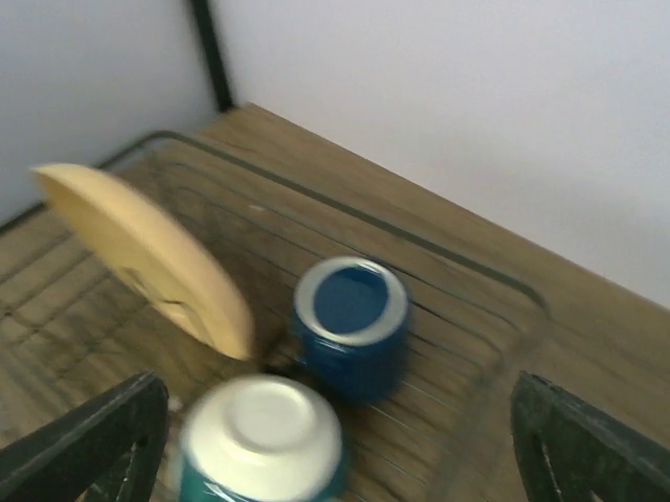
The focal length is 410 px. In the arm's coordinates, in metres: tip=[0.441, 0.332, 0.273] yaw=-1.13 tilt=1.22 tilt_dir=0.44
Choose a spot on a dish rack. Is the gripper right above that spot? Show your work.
Dish rack: at (77, 332)
Spot straight below the gripper: below the picture
Gap right in the picture ~ -0.260 m
Gap up in the picture ~ 0.180 m
Picture right, in the arm's axes = (cos(yaw), sin(yaw)) = (cos(-1.13), sin(-1.13)) = (0.427, -0.904)
Picture up, in the arm's axes = (-sin(yaw), cos(yaw)) = (0.904, 0.427)
Move = gap right * picture right + gap up * picture up = -0.260 * (0.427, -0.904) + 0.180 * (0.904, 0.427) = (0.052, 0.312) m
New position = tip + move = (0.441, 0.332) + (0.052, 0.312) = (0.493, 0.644) m
Length of the move = sqrt(0.052**2 + 0.312**2) = 0.316 m
Lined up (within 0.02 m)? 0.316 >= 0.02, so no
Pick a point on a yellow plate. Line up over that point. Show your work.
Yellow plate: at (150, 251)
Spot straight below the gripper: below the picture
Gap right in the picture ~ -0.107 m
Gap up in the picture ~ 0.119 m
Picture right, in the arm's axes = (cos(yaw), sin(yaw)) = (cos(-1.13), sin(-1.13)) = (0.427, -0.904)
Picture up, in the arm's axes = (-sin(yaw), cos(yaw)) = (0.904, 0.427)
Move = gap right * picture right + gap up * picture up = -0.107 * (0.427, -0.904) + 0.119 * (0.904, 0.427) = (0.062, 0.148) m
New position = tip + move = (0.441, 0.332) + (0.062, 0.148) = (0.503, 0.480) m
Length of the move = sqrt(0.062**2 + 0.148**2) = 0.160 m
Already lined up (within 0.02 m)? 0.160 >= 0.02, so no
